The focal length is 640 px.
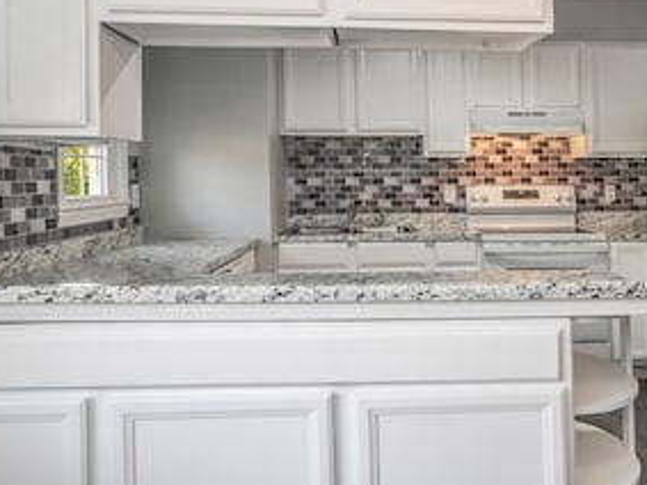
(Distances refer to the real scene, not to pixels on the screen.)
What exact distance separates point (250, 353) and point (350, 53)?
2824 mm

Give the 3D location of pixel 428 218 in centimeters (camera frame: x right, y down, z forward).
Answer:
(75, -18, 442)

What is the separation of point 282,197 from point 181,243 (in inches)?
41.4

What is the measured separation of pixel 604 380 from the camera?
1884 millimetres

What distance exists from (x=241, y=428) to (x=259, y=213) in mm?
2133

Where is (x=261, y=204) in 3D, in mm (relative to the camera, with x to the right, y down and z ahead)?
(-330, -231, 3743)

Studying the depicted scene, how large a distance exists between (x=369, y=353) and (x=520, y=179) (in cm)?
304

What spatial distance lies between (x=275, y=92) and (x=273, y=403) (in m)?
2.68

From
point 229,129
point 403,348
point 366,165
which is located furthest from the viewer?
point 366,165

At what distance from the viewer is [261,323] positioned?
1.68m

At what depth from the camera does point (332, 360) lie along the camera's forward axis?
1.67m

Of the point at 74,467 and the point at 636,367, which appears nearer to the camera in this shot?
the point at 74,467

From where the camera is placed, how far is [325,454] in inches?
66.6

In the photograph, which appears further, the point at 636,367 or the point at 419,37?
the point at 636,367

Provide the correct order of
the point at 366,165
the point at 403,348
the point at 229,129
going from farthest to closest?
the point at 366,165 > the point at 229,129 > the point at 403,348

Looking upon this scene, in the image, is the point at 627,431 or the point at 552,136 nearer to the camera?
the point at 627,431

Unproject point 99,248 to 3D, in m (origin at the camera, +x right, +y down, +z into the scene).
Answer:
(-0.96, 0.01, 3.00)

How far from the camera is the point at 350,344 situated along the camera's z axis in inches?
65.3

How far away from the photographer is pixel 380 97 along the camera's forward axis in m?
4.11

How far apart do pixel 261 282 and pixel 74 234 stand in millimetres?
1383

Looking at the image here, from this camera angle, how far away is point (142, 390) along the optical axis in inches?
67.8

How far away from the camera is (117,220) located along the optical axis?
326 cm

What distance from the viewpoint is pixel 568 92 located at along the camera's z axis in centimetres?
399
